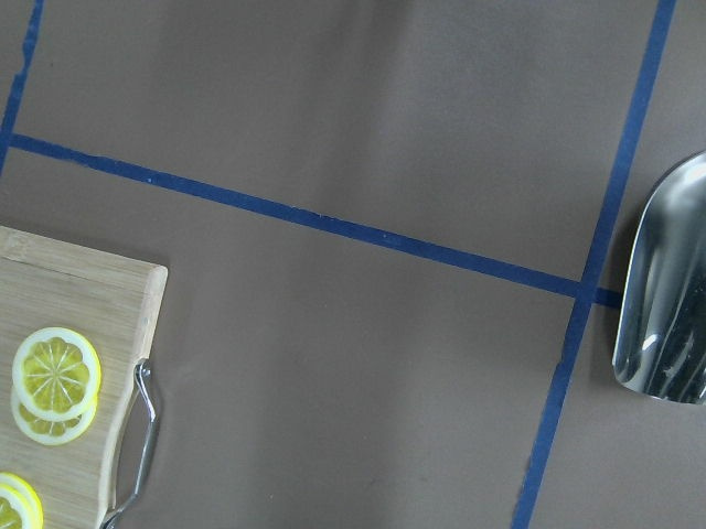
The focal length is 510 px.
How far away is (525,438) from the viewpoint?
1.025 ft

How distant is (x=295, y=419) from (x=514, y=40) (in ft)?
0.91

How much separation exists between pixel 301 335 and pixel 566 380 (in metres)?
0.17

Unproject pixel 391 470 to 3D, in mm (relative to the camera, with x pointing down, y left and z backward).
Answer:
(131, -23, -321)

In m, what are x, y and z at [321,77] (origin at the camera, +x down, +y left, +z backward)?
(-0.120, 0.021, -0.331)

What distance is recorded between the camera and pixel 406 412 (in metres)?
0.32

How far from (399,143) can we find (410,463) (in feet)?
0.66

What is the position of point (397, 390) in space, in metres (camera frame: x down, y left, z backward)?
(0.081, -0.027, -0.322)

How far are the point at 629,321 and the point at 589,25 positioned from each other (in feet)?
0.59

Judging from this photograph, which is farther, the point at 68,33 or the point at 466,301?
the point at 68,33

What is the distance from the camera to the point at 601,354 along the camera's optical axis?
12.14 inches

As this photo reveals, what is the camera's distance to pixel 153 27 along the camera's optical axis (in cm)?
34.5

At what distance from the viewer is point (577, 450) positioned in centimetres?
30.9

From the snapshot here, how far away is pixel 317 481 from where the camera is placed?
32.7 centimetres

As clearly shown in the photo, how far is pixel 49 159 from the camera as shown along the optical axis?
35.2 cm

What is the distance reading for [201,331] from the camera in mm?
337

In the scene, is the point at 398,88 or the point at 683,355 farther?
the point at 398,88

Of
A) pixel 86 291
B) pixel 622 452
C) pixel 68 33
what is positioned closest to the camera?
pixel 622 452

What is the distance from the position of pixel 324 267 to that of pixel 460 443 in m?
0.14

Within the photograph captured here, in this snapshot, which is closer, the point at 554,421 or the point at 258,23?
the point at 554,421

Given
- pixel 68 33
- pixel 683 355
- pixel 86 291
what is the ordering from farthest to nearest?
pixel 68 33 > pixel 86 291 > pixel 683 355

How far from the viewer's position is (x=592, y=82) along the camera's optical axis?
12.27 inches

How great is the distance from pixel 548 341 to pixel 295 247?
16.9 cm
